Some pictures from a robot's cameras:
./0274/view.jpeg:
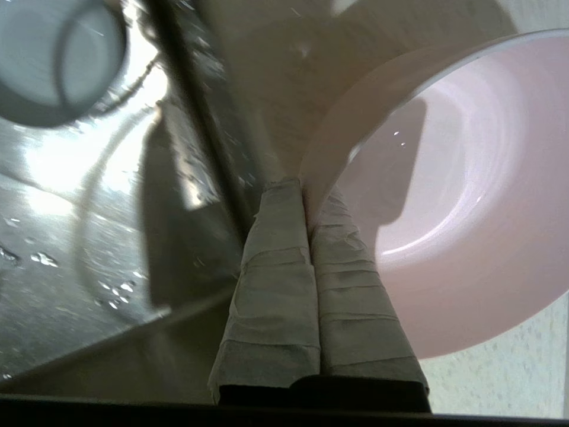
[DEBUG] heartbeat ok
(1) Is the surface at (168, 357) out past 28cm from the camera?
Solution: yep
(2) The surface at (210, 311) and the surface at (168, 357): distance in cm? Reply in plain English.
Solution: A string stretched from the surface at (210, 311) to the surface at (168, 357) would measure 6.2cm.
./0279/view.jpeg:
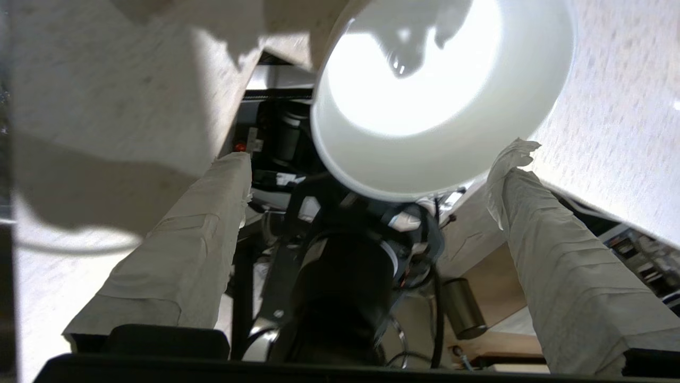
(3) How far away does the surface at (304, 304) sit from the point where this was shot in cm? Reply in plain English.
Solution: The surface at (304, 304) sits 27.2cm from the camera.
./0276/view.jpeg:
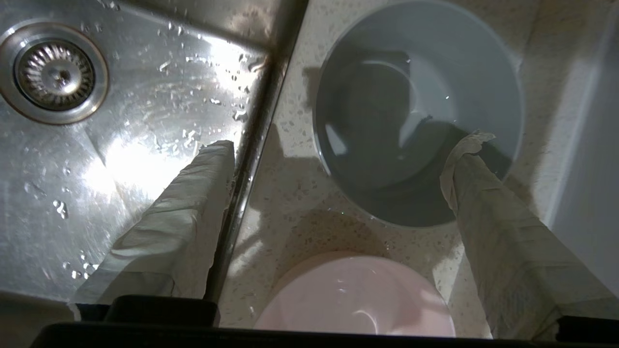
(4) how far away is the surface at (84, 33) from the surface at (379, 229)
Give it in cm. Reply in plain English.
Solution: Going straight from the surface at (379, 229) to the surface at (84, 33) covers 39.8cm.
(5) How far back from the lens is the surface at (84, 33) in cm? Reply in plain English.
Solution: The distance between the camera and the surface at (84, 33) comes out to 35.9cm.
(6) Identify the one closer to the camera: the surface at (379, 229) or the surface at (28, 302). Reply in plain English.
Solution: Between the surface at (379, 229) and the surface at (28, 302), the one more in the foreground is the surface at (379, 229).
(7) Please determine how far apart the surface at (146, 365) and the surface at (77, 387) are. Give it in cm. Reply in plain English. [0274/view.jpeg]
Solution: The 3D distance between the surface at (146, 365) and the surface at (77, 387) comes to 7.4cm.
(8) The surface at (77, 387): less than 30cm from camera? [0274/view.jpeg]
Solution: nope
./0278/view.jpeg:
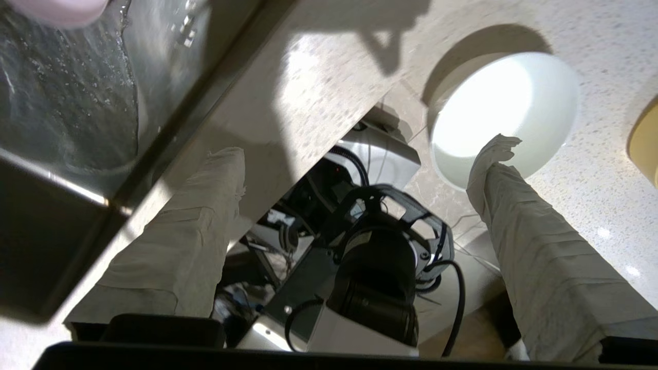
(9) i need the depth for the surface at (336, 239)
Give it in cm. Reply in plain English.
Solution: The surface at (336, 239) lies at roughly 44.1cm from the camera.
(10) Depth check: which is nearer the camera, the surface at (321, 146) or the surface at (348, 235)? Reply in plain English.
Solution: Looking at the surface at (321, 146) and the surface at (348, 235), what sits nearer the lens is the surface at (321, 146).
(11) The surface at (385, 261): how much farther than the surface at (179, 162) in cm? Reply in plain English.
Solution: The range offset of the surface at (385, 261) beyond the surface at (179, 162) is 6.6cm.
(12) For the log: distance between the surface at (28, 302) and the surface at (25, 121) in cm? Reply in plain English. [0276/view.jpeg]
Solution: The estimated distance from the surface at (25, 121) to the surface at (28, 302) is 21.2cm.
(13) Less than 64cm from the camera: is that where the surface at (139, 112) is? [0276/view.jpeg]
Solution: yep
